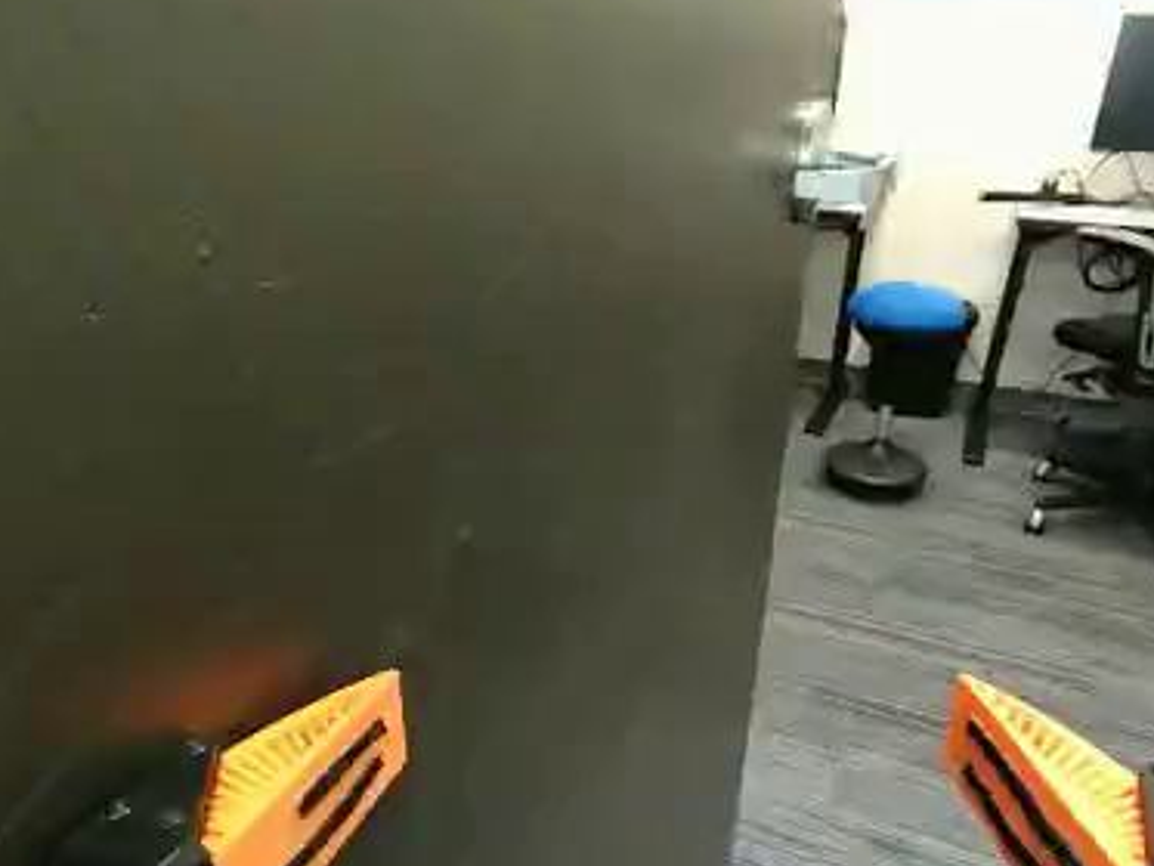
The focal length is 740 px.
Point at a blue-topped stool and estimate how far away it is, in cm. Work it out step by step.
Position in the image: (917, 326)
Edges: (855, 496), (920, 286)
Apparent span = sqrt((920 - 855)^2 + (496 - 286)^2) = 220 px
Real span: about 61.3 cm
Depth = focal length * real span / apparent span = 740 * 61.3 / 220 = 206.2 cm
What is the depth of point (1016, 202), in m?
2.483
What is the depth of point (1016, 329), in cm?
277.4
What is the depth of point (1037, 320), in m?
2.731
